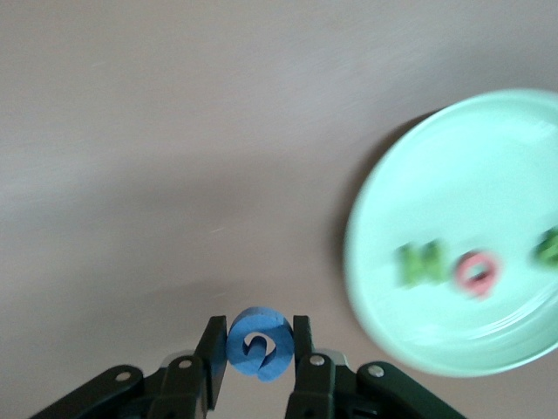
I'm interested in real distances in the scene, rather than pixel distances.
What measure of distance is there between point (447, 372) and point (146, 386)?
222 mm

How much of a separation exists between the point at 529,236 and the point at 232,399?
26.1 cm

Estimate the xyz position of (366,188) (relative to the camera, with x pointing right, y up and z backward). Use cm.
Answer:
(5.4, 1.4, -21.1)

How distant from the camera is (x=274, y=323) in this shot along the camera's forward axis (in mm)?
154

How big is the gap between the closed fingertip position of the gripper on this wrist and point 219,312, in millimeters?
94

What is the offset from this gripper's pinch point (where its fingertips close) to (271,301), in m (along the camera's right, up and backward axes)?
(0.004, -0.008, -0.087)

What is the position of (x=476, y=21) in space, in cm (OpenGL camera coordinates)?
(12.9, 12.5, -22.1)

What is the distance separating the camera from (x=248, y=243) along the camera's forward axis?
24.1 cm

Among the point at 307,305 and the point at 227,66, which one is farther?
the point at 307,305

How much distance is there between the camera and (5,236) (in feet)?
0.75

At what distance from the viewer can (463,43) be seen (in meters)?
0.22

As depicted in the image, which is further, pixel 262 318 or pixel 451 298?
pixel 451 298

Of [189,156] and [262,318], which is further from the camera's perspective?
[189,156]

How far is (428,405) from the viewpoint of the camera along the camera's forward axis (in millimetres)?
92

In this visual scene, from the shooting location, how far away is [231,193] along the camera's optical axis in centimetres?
23.3

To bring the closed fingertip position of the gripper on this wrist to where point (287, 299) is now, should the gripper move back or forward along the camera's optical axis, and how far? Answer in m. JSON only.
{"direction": "forward", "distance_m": 0.088}

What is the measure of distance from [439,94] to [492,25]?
0.178ft

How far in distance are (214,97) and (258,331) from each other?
14.8 centimetres

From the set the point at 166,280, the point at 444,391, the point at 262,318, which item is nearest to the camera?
the point at 262,318

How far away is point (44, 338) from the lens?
0.803 feet

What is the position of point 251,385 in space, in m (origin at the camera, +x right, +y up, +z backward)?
(-0.023, -0.137, -0.264)

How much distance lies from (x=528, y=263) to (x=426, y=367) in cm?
11.2

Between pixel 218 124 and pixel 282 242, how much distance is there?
92mm

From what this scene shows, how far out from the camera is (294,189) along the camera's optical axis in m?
0.23

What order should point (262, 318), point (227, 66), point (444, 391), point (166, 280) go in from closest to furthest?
point (262, 318), point (227, 66), point (166, 280), point (444, 391)

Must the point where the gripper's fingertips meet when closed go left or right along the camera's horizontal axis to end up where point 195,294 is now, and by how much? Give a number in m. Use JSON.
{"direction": "left", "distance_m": 0.051}

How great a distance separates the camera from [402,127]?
0.759 ft
